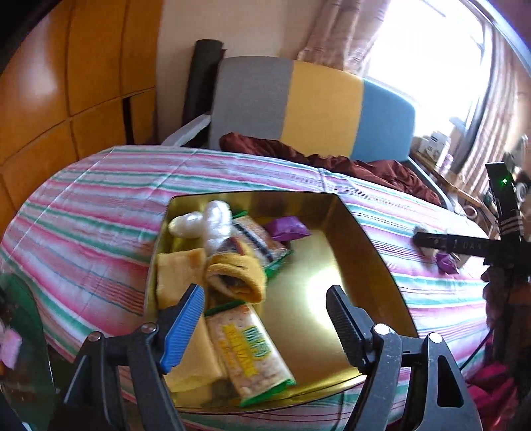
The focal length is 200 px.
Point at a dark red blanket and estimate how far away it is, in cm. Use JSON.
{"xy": [332, 159], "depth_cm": 54.3}
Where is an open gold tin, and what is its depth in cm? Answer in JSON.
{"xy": [335, 262], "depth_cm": 29.1}
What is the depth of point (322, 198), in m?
0.335
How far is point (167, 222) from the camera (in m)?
0.255
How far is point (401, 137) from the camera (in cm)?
86.3
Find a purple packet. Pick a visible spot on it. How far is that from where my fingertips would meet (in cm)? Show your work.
Where the fingertips would meet: at (263, 284), depth ~ 13.1 cm
Purple packet: at (289, 229), depth ~ 28.0 cm
Forward = object depth - fingertip depth = 28.0 - 13.1 = 14.9 cm
Right of the fingertips ~ 3.5 cm
Down from the fingertips ~ -3.8 cm
Distance = sqrt(forward**2 + right**2 + down**2) = sqrt(14.9**2 + 3.5**2 + (-3.8)**2) = 15.8 cm
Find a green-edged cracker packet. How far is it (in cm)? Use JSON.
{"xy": [252, 348], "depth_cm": 16.7}
